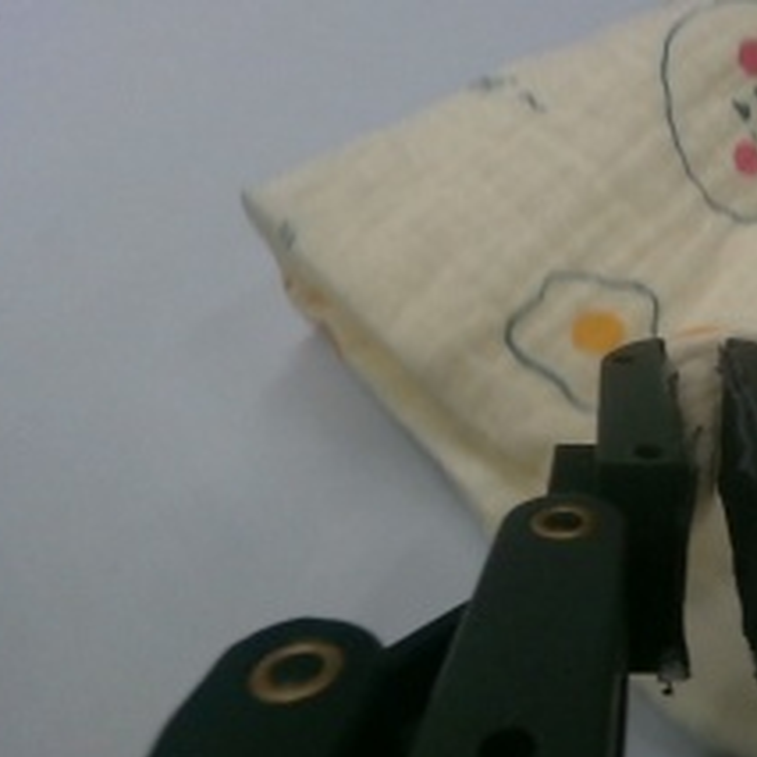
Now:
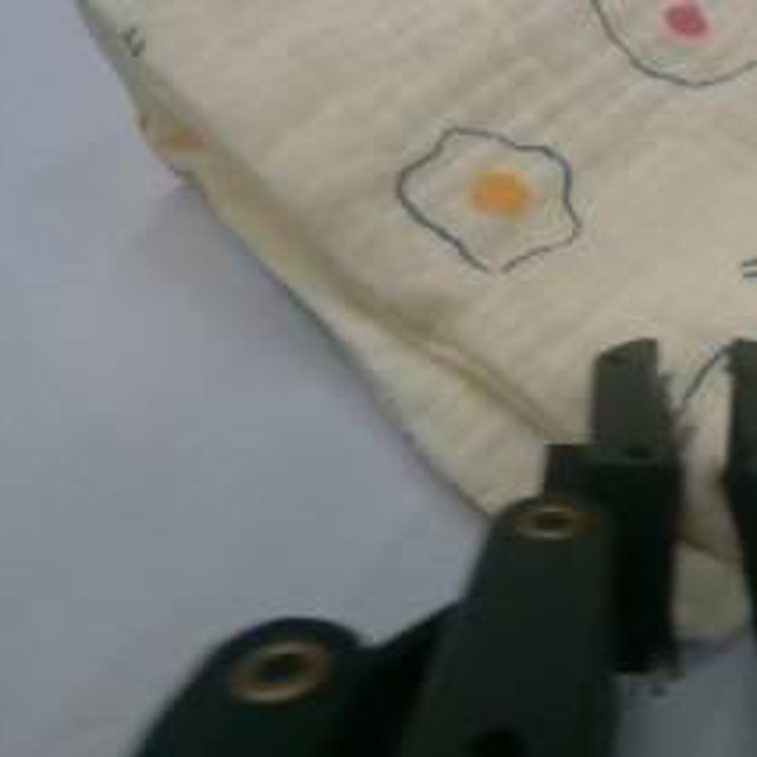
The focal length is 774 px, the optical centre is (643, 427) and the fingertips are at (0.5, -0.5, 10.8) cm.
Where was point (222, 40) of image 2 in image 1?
[355, 224]
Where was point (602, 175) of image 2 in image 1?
[683, 307]
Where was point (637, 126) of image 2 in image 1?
[710, 259]
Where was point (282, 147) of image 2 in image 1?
[405, 314]
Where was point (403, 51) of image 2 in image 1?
[507, 211]
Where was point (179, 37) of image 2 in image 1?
[322, 226]
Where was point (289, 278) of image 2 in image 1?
[408, 421]
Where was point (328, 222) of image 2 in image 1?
[445, 378]
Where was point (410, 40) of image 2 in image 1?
[513, 201]
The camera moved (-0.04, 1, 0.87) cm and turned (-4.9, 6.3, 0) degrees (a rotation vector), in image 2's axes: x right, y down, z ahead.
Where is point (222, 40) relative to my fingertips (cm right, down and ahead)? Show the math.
Match in image 1: (355, 224)
Lens distortion: small
With the camera's turn undone = (355, 224) rotated by (4.9, -6.3, 0) degrees = (244, 139)
Disparity in y = 139 − 40 = 99 px
Pixels from centre = 139 − 427 = -288 px
Depth = (focal length × move down − pixels from centre × move ahead) / disparity = (774 × 1 − (-288) × 0.87) / 99 = (774 − (-250.56)) / 99 = 1024.56 / 99 = 10.3 cm
Right of the camera = (x − centre x) × depth / focal length = (222 − 643) × 10.3 / 774 = -5.6 cm
Down from the camera = (y − centre y) × depth / focal length = (40 − 427) × 10.3 / 774 = -5.2 cm
Offset = (right, down, depth) − fingertips = (-5.6, -5.2, 10.3) − (0.5, -0.5, 10.8) = (-6.1, -4.7, -0.5) cm
Would the fingertips close on that exact spot? no
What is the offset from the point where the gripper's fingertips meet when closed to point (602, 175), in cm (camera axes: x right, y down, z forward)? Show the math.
Match in image 1: (683, 307)
Lens distortion: small
With the camera's turn undone = (683, 307) rotated by (4.9, -6.3, 0) degrees = (598, 238)
Disparity in y = 238 − 175 = 63 px
Pixels from centre = 238 − 427 = -189 px
Depth = (focal length × move down − pixels from centre × move ahead) / disparity = (774 × 1 − (-189) × 0.87) / 63 = (774 − (-164.43)) / 63 = 938.43 / 63 = 14.9 cm
Right of the camera = (x − centre x) × depth / focal length = (602 − 643) × 14.9 / 774 = -0.8 cm
Down from the camera = (y − centre y) × depth / focal length = (175 − 427) × 14.9 / 774 = -4.9 cm
Offset = (right, down, depth) − fingertips = (-0.8, -4.9, 14.9) − (0.5, -0.5, 10.8) = (-1.3, -4.4, 4.1) cm
Would the fingertips close on that exact spot? no
